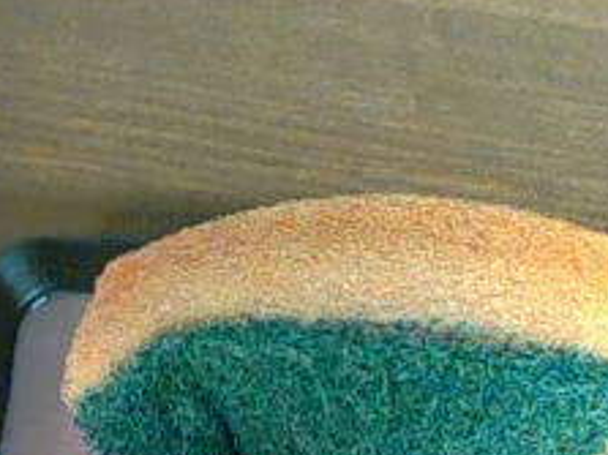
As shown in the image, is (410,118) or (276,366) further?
(410,118)

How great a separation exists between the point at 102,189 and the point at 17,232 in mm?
36

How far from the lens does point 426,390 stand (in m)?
0.07

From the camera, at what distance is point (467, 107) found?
382 millimetres

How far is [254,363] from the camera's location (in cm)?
6.9

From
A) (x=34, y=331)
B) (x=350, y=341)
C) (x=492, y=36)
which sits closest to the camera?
(x=350, y=341)

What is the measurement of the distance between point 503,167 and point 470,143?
17 millimetres

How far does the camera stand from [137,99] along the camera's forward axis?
0.37 meters

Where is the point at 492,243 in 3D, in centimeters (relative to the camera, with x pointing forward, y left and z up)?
(7.0, -1.5, -0.1)

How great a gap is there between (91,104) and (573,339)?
0.33 metres

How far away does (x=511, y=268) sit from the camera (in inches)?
2.71

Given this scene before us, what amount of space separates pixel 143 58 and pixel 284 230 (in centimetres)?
31.9

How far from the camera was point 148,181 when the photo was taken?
1.169 feet

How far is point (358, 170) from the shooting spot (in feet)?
1.20

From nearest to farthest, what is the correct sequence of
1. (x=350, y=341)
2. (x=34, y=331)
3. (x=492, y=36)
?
1. (x=350, y=341)
2. (x=34, y=331)
3. (x=492, y=36)

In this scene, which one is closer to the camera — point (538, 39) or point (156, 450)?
point (156, 450)

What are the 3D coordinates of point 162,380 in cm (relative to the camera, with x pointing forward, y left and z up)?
(7.2, 1.1, -1.2)

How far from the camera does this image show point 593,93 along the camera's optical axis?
38.9 cm

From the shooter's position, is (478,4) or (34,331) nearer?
(34,331)

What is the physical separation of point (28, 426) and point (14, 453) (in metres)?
0.01

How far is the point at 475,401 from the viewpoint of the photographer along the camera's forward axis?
6.8cm

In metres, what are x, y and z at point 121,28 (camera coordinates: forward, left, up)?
(0.384, 0.075, 0.082)
